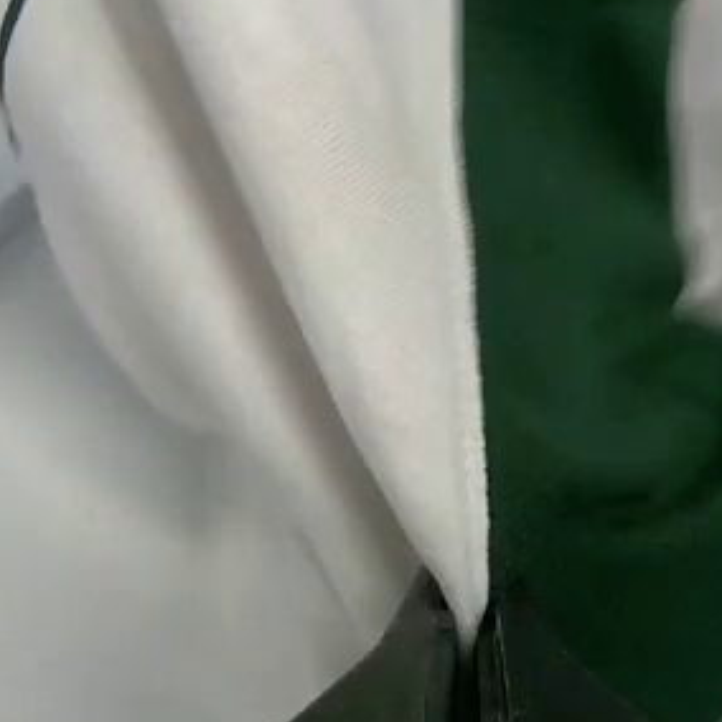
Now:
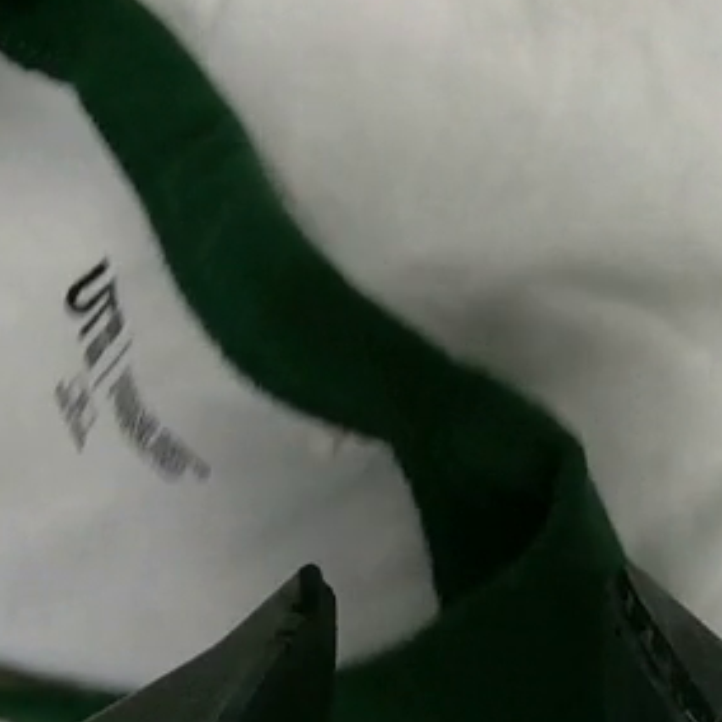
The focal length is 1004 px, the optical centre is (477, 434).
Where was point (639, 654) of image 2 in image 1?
on the gripper
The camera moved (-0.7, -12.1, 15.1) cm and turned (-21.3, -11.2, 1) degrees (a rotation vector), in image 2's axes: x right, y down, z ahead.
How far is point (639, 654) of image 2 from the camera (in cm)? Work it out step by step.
Match in image 1: it moves with the camera, so can't triangulate
Depth ≈ 11.0 cm
